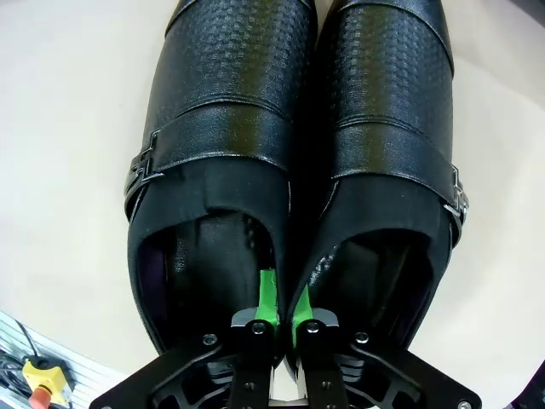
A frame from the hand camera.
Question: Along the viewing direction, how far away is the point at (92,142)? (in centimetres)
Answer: 18.6 centimetres

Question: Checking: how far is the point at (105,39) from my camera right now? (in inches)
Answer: 6.6 inches

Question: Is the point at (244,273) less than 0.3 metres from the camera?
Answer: yes

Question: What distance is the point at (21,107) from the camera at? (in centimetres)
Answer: 17.9 centimetres

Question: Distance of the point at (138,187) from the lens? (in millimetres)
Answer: 108 millimetres

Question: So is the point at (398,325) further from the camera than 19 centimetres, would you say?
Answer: no

